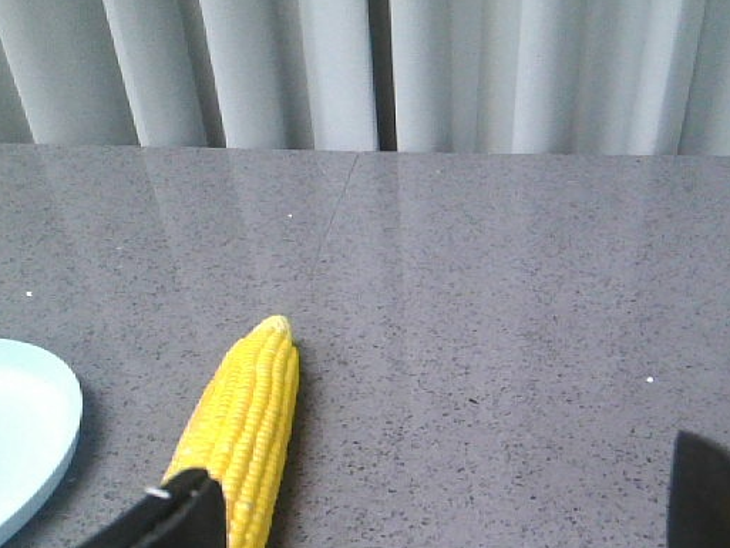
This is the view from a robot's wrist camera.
[request] Would it be wrong to say the gripper is to the right of the corn at x=235, y=437 in the wrist camera image?
[reply] no
[request] As the wrist camera sees it, which direction, right or left, takes the gripper away from contact with the corn at x=235, y=437?
[reply] right
